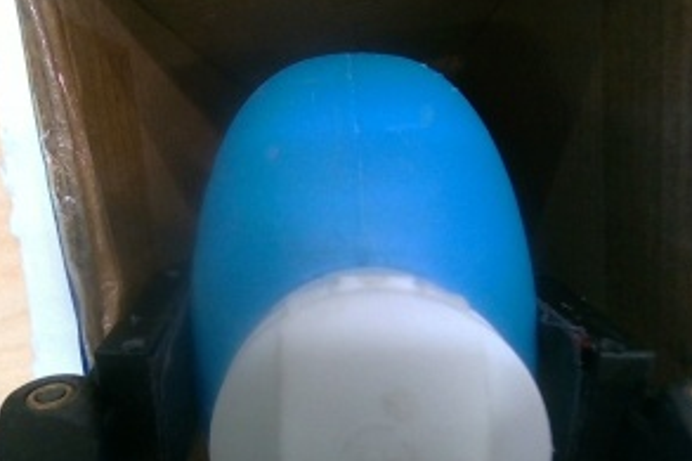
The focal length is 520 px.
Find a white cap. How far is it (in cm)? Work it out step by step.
Pixel: (383, 438)
Edge pixels: (216, 407), (542, 407)
Span in pixels = 542 - 216 = 326 px
Real span ≈ 3.6 cm
Distance = focal length * real span / span in pixels = 520 * 3.6 / 326 = 5.7 cm
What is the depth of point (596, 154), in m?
0.103
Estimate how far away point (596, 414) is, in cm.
7.0
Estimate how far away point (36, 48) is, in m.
0.077
